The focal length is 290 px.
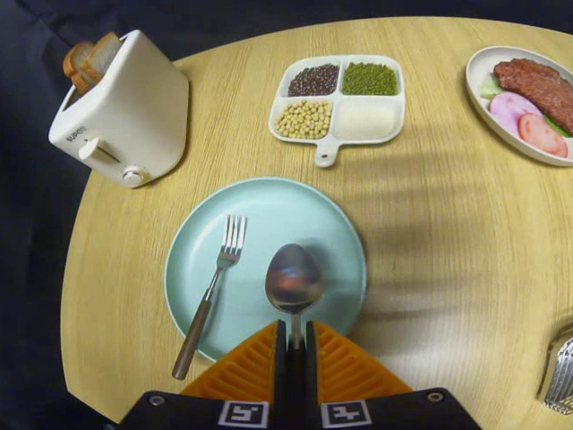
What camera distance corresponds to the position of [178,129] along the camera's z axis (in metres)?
0.369

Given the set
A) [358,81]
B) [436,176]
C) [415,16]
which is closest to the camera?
[436,176]

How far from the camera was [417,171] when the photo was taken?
27.1cm

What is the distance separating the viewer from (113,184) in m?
0.420

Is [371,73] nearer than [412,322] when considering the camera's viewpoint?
No

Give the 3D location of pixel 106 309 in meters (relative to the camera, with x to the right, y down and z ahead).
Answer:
(-0.254, 0.154, 0.337)

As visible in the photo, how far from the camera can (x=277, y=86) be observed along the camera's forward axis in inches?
15.33

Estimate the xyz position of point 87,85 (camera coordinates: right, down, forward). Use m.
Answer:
(-0.247, -0.178, 0.265)

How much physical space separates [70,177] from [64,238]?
0.220 metres

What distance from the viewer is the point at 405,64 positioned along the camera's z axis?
0.331m

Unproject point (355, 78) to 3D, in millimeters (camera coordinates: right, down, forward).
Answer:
(86, -197, 325)

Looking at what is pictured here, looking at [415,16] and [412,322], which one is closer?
[412,322]

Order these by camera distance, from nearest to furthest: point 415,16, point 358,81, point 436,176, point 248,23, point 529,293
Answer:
point 529,293 → point 436,176 → point 358,81 → point 415,16 → point 248,23

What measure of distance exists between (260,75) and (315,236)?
317 millimetres

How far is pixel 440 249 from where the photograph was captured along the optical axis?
0.780 feet

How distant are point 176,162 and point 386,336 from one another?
34.0 centimetres

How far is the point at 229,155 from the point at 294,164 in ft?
0.302

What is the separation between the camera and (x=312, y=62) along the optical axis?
369 mm

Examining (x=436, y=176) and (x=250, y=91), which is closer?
(x=436, y=176)

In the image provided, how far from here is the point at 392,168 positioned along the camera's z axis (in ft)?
0.925

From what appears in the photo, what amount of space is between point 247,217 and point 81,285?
319mm

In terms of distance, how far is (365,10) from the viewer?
0.427m

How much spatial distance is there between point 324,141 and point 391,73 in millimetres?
151
